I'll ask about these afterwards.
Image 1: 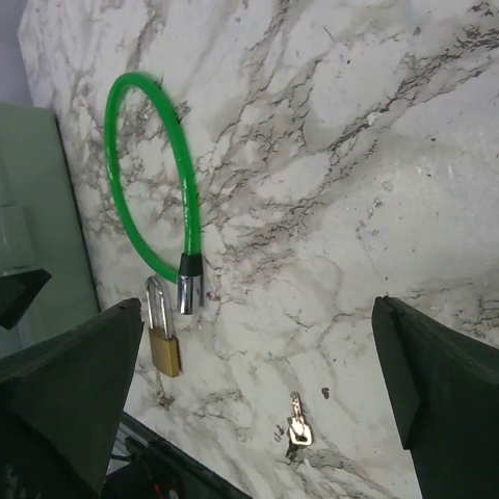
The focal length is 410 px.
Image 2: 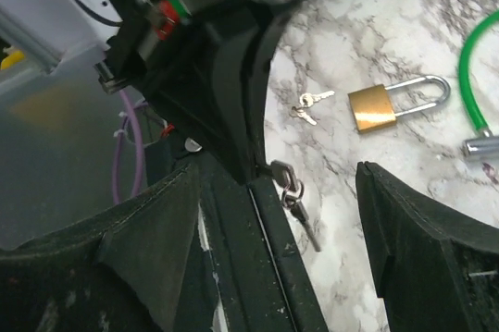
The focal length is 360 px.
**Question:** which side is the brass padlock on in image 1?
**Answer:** Left.

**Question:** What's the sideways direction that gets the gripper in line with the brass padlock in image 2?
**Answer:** Right.

